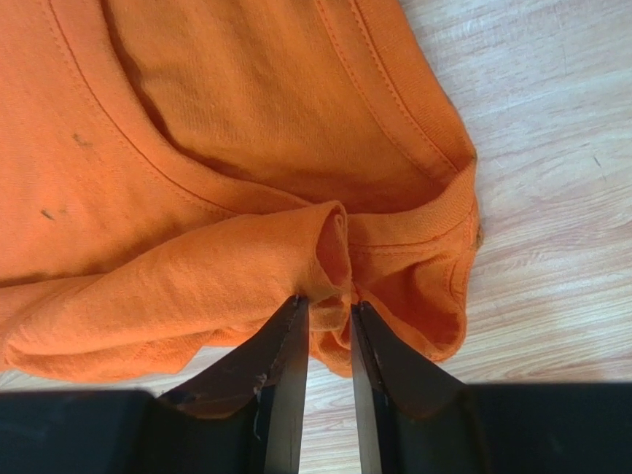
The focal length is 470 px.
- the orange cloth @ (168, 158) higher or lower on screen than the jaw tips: higher
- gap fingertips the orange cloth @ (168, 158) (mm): 81
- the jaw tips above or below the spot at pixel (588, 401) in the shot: above
